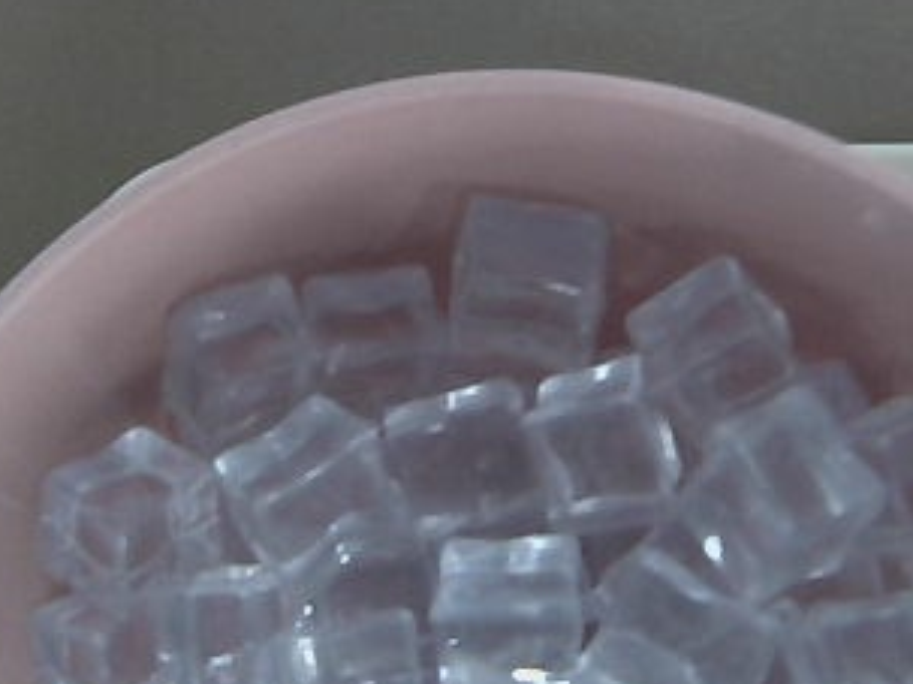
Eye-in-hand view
the ice seen at (x=131, y=513) width, estimated (cm) = 3
the ice seen at (x=131, y=513) distance to camera (cm) = 24
